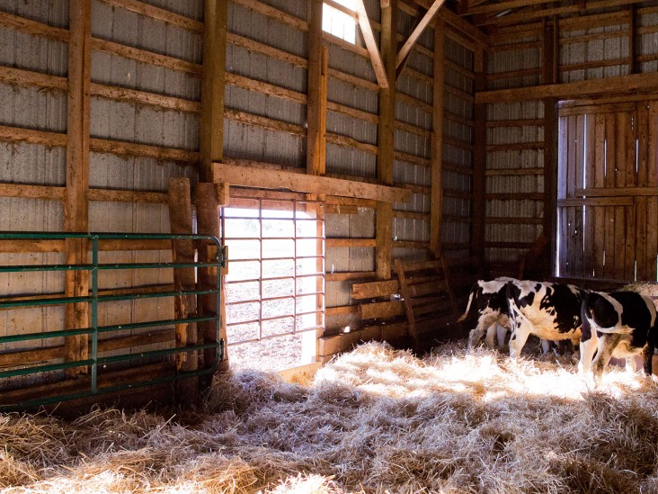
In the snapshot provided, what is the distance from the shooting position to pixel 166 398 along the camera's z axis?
20.9 feet

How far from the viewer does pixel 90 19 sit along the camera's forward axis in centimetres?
591

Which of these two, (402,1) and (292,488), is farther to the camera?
(402,1)

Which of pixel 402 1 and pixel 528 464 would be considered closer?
pixel 528 464

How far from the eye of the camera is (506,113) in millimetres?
12855

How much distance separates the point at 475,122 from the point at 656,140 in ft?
11.7

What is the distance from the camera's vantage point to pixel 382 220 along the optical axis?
9843 mm

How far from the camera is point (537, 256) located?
40.0 ft

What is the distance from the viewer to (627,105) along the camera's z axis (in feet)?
38.7

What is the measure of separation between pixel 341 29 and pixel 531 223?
19.3 ft

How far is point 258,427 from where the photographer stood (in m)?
5.72

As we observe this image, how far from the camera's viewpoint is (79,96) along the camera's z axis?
5.83 meters

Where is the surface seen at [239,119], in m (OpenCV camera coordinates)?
(-1.07, -1.54, 7.42)

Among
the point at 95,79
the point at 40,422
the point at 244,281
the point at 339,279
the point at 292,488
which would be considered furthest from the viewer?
the point at 339,279

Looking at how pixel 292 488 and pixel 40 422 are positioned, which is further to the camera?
pixel 40 422

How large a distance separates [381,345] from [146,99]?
478 cm

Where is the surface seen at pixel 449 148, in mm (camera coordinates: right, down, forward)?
(2440, -1995, 12168)

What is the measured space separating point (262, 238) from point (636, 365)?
16.4 ft

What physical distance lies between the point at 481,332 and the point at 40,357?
6.35m

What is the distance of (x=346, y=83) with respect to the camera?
9267 mm

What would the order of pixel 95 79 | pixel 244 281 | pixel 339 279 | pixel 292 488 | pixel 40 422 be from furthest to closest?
pixel 339 279, pixel 244 281, pixel 95 79, pixel 40 422, pixel 292 488

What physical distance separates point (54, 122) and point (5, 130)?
17.2 inches

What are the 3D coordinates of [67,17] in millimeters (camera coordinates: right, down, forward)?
(-2437, -2146, 5851)
